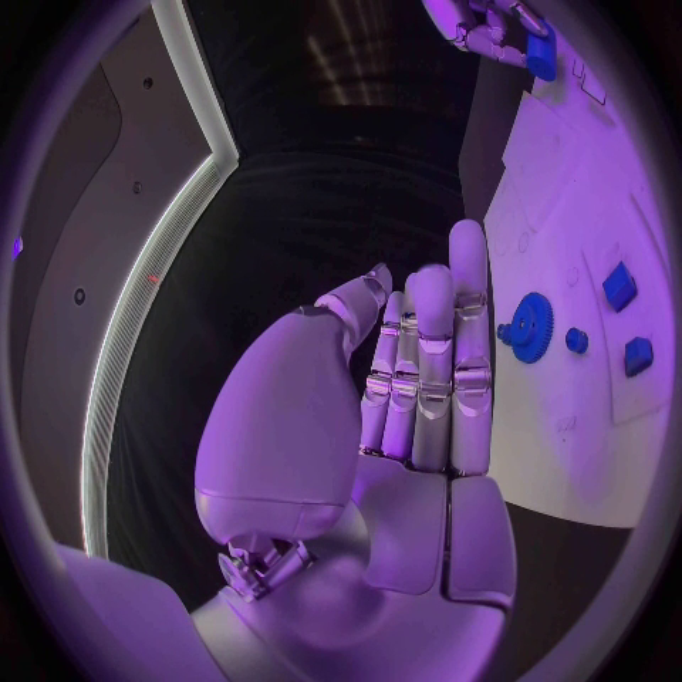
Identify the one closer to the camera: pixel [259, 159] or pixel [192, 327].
pixel [192, 327]
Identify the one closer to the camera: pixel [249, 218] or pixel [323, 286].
pixel [323, 286]
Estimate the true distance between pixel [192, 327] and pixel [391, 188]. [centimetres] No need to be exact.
117
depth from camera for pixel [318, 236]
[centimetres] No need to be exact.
83
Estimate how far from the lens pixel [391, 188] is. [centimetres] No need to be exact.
90
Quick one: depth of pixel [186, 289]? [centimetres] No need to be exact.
85
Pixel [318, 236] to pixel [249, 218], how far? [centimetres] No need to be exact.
48
